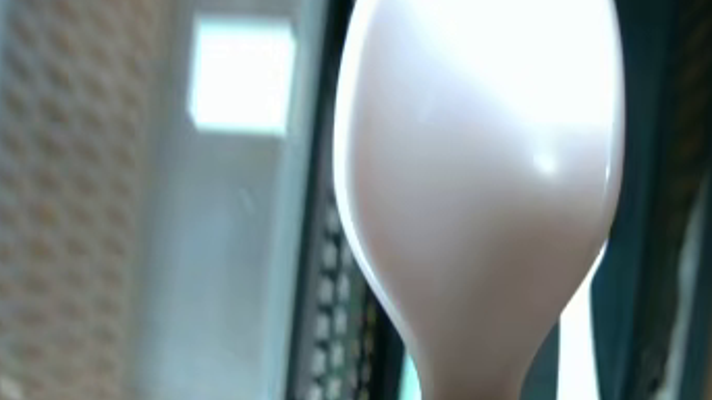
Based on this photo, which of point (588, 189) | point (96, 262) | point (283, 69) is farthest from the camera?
point (96, 262)

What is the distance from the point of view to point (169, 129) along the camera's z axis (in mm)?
326

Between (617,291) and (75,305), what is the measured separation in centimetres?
25.0

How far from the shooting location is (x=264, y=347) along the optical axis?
0.308 metres

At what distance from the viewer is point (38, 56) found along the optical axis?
1.145 ft

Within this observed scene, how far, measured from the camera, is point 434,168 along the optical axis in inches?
3.25

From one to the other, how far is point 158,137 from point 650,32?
0.221 meters

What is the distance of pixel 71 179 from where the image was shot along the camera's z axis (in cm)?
34.3

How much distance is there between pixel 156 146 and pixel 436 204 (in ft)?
0.873

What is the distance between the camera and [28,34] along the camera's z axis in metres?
0.351

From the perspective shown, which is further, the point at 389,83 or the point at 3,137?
the point at 3,137

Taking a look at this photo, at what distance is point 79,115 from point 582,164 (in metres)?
0.307

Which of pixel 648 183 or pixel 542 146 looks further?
pixel 648 183

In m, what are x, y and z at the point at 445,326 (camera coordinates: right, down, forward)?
(0.011, 0.016, 0.083)

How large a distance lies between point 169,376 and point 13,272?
0.096 metres

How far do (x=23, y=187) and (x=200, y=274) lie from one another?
0.102 m

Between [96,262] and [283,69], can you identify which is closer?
[283,69]

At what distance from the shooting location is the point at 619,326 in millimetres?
248

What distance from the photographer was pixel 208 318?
0.317 m

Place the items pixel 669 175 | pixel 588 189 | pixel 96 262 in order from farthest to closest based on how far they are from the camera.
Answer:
1. pixel 96 262
2. pixel 669 175
3. pixel 588 189

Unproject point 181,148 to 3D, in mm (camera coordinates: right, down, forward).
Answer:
(-77, -23, 324)

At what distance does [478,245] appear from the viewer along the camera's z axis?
0.270 ft

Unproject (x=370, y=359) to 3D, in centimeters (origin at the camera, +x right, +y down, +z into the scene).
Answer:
(0.6, 6.1, 25.7)
